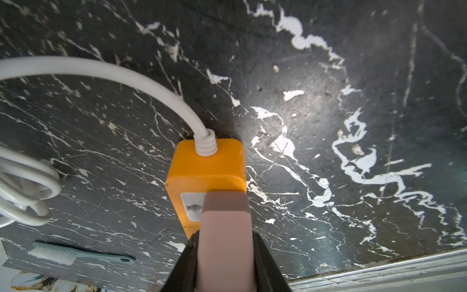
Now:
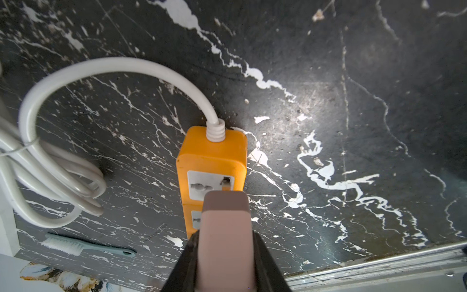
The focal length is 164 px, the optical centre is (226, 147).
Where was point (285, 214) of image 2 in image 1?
[307, 215]
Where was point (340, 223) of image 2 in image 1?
[370, 223]
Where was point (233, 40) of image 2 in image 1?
out of view
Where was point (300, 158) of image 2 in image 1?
[335, 145]
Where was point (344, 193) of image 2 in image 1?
[381, 188]
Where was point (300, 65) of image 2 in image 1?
[358, 9]
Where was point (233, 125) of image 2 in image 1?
[255, 104]
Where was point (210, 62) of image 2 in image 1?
[230, 9]
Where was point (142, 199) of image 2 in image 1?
[140, 202]
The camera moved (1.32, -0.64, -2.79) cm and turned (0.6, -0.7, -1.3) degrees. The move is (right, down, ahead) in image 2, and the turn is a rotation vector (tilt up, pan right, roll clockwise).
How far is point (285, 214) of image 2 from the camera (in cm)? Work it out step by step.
Same point in image 1: (307, 215)
Lens distortion: small, but non-square pixels can throw off triangulation
Depth by eye ≈ 19.0 cm
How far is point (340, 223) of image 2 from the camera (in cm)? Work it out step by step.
Same point in image 1: (370, 223)
Lens distortion: small, but non-square pixels can throw off triangulation
Depth by eye ≈ 19.2 cm
